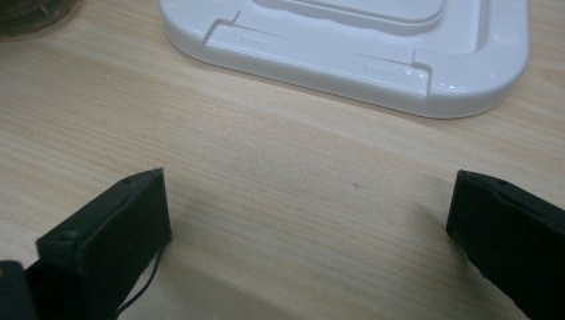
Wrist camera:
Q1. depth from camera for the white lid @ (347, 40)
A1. 5 inches

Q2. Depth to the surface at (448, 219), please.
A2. 4 inches

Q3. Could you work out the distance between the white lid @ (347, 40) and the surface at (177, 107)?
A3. 3 inches

